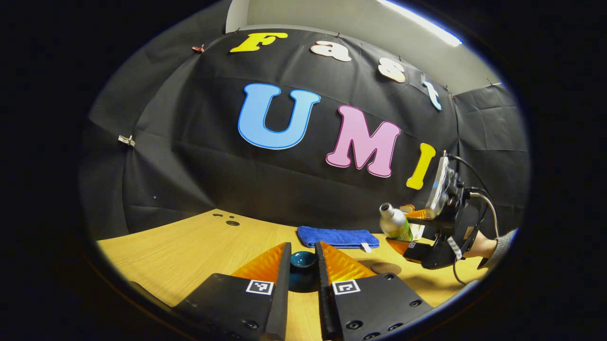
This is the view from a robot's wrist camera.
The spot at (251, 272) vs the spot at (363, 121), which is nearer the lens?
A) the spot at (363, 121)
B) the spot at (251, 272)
B)
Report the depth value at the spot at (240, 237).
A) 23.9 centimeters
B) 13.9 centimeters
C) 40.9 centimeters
C)
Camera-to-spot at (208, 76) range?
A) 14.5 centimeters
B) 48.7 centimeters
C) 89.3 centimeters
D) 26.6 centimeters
B)
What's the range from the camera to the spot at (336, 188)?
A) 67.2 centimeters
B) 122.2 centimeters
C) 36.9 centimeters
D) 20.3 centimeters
A)
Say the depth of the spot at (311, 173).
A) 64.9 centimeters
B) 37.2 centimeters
A)
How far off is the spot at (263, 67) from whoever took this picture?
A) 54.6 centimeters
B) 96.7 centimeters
A)
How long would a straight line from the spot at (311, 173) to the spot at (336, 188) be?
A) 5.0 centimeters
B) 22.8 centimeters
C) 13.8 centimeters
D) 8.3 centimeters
C)
